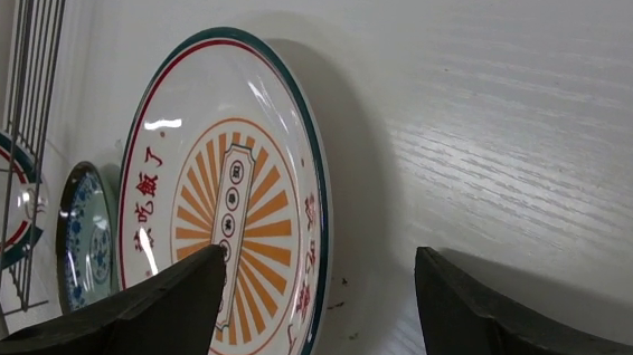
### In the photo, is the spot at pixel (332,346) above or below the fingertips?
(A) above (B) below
(B)

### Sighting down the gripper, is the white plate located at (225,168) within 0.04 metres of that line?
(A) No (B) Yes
(A)

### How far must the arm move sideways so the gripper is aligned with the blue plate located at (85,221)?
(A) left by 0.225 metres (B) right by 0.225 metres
(A)

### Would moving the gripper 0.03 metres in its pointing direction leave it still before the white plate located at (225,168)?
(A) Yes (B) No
(A)

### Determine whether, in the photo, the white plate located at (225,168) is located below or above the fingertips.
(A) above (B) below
(A)

